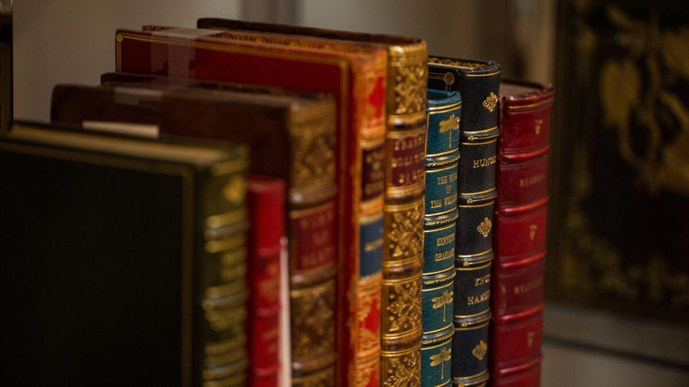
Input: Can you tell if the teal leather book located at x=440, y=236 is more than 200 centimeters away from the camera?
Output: no
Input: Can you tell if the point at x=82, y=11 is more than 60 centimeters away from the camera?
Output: yes
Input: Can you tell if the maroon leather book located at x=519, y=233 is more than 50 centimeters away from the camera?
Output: yes
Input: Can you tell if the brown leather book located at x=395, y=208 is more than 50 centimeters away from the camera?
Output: yes
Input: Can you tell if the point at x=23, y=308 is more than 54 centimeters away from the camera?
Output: yes
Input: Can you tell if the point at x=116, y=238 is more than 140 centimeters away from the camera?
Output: no
